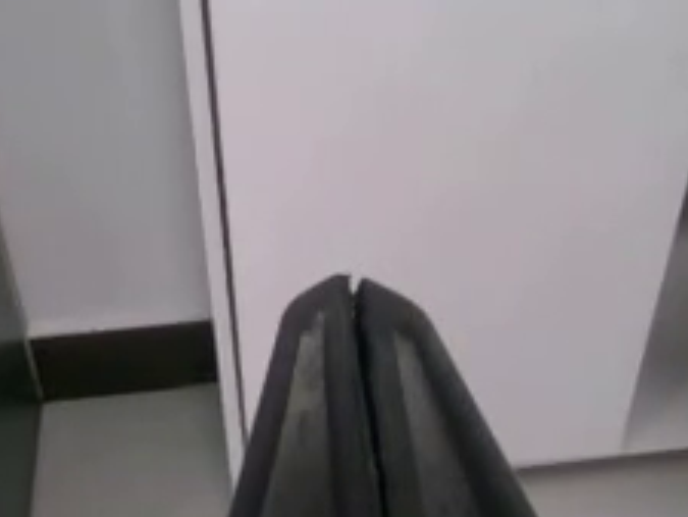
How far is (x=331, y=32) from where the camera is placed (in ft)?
1.495

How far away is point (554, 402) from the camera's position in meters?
0.612

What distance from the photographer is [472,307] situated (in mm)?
560

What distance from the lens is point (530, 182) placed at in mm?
519

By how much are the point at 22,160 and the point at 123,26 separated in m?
0.131

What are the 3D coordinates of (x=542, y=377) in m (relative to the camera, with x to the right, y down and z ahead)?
(0.116, 0.072, 0.598)

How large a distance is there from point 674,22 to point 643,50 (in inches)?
0.67

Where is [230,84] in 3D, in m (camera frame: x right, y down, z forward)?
(-0.052, -0.078, 0.462)

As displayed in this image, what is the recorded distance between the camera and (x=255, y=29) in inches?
17.68

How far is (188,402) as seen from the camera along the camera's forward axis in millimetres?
861

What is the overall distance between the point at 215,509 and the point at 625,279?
0.375m

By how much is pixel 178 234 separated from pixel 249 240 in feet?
1.015

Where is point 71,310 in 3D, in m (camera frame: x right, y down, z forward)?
(-0.230, 0.045, 0.832)

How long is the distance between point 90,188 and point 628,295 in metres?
0.414

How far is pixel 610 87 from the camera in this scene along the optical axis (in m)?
0.496

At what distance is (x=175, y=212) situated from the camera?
0.797 metres

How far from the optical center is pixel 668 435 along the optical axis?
66.2cm

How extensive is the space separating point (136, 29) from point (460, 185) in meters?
0.310
